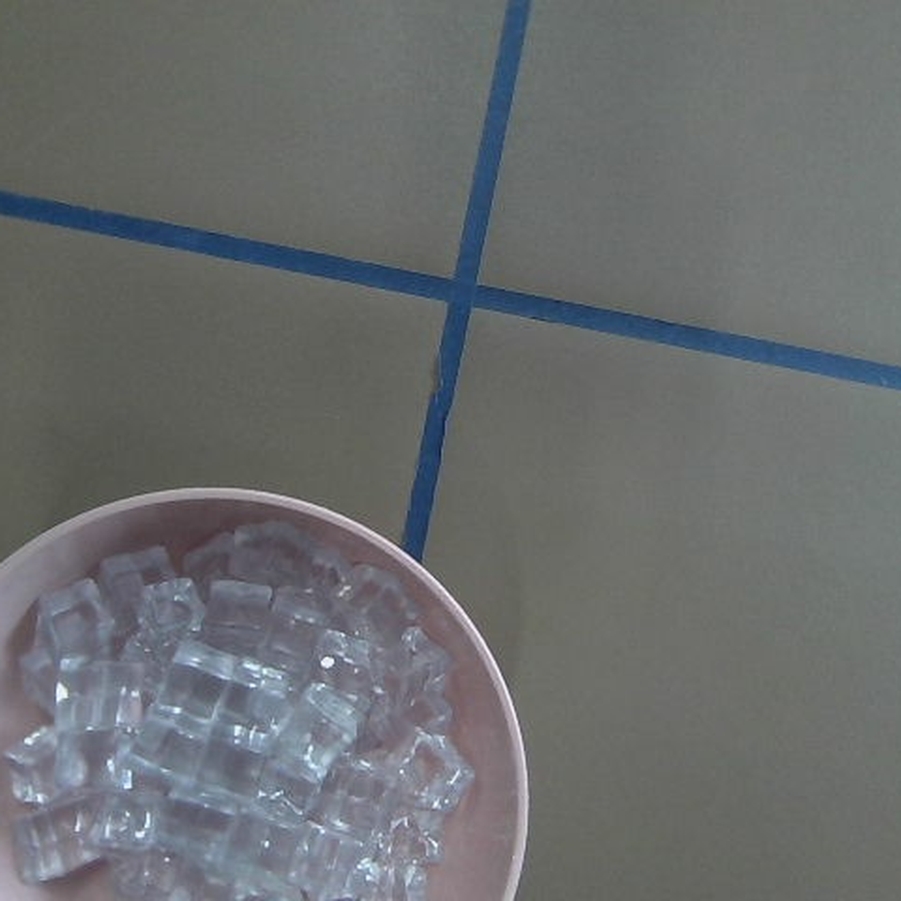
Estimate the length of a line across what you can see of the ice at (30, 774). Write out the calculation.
Real size ≈ 2.3 cm
Edges: (30, 736), (30, 802)
Size in the image = 802 − 736 = 66 px
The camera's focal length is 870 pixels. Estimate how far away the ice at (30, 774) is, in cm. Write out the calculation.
Distance = focal length × real size ÷ size in the image = 870 × 2.3 ÷ 66 = 30.3 cm
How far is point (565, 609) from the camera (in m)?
0.379
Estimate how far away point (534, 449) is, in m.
0.380
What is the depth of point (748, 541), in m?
0.383
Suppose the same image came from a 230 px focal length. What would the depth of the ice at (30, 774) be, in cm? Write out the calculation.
Distance = focal length × real size ÷ size in the image = 230 × 2.3 ÷ 66 = 8.0 cm
